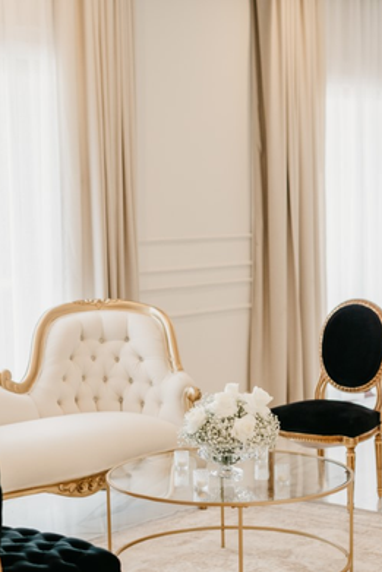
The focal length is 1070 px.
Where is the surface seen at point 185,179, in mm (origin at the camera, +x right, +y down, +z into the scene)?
(-39, -691, 6970)

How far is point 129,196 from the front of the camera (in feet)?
20.9

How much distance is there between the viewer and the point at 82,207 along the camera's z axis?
619 cm

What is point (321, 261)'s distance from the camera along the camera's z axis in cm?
773

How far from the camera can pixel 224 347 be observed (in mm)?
7226

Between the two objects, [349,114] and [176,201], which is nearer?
[176,201]

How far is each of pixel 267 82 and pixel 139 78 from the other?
106 cm

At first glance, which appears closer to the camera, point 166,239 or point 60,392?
point 60,392

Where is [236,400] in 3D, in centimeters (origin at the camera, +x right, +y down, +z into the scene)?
(18, 44, 415)

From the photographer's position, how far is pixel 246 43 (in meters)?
7.34

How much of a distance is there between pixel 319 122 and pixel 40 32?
96.3 inches

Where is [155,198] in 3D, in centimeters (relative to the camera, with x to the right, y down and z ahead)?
(-22, -55, 678)

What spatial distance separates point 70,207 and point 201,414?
233 centimetres

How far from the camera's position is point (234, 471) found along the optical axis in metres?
4.27

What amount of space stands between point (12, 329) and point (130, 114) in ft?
4.86

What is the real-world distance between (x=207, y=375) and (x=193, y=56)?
2079 millimetres

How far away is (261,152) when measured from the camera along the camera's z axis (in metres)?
7.40

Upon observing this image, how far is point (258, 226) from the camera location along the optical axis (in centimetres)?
742

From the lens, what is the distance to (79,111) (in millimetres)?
6182

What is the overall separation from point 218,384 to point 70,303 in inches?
71.6

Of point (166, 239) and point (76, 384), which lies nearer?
point (76, 384)

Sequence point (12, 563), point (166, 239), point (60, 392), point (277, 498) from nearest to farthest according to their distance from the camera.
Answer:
1. point (12, 563)
2. point (277, 498)
3. point (60, 392)
4. point (166, 239)

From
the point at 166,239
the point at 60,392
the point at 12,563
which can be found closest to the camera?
the point at 12,563
